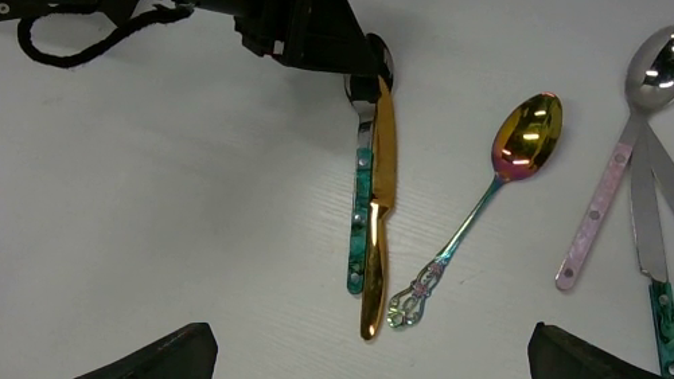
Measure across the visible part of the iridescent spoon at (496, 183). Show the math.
Actual size: about 19.9 cm
Opposite edges: (401, 328), (555, 96)
Size in the image = sqrt((555 - 401)^2 + (328 - 96)^2) = 278 px
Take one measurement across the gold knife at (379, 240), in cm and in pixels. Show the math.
Actual size: about 20.1 cm
Opposite edges: (372, 339), (390, 90)
Size in the image = sqrt((390 - 372)^2 + (339 - 90)^2) = 250 px
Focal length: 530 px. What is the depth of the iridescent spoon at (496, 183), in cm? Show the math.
Distance = focal length * actual size / size in the image = 530 * 19.9 / 278 = 37.9 cm
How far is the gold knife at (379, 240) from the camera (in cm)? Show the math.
Distance = focal length * actual size / size in the image = 530 * 20.1 / 250 = 42.6 cm
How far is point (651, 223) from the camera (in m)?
0.37
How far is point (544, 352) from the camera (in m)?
0.14
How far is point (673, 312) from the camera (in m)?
0.35
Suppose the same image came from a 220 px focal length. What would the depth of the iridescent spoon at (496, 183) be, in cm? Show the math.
Distance = focal length * actual size / size in the image = 220 * 19.9 / 278 = 15.7 cm
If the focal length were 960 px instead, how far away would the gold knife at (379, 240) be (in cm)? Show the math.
Distance = focal length * actual size / size in the image = 960 * 20.1 / 250 = 77.2 cm
